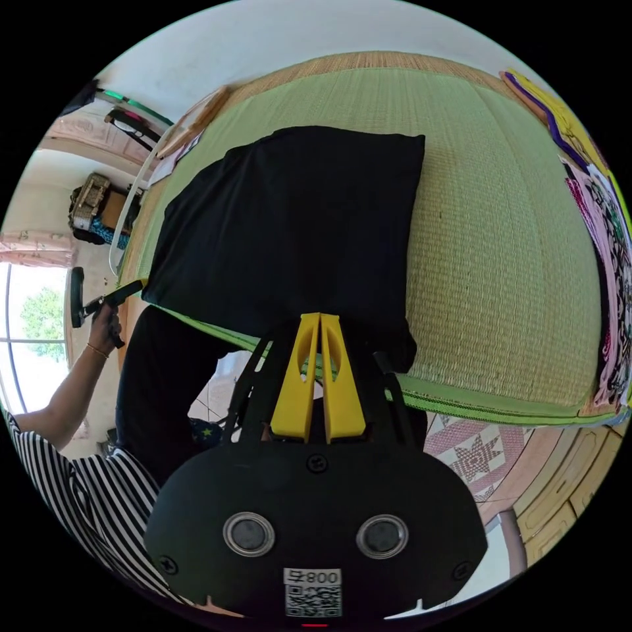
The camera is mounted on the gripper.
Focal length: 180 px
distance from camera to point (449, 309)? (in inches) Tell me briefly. Roughly 7.4 inches from the viewpoint.
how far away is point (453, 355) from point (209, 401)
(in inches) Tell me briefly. Roughly 67.6 inches.
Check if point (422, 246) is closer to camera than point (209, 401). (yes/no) yes
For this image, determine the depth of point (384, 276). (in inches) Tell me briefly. 8.0 inches or so.
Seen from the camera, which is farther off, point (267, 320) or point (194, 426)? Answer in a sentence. Point (194, 426) is further.
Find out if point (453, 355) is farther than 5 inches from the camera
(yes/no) yes
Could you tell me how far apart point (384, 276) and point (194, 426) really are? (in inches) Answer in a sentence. I get 21.8 inches.
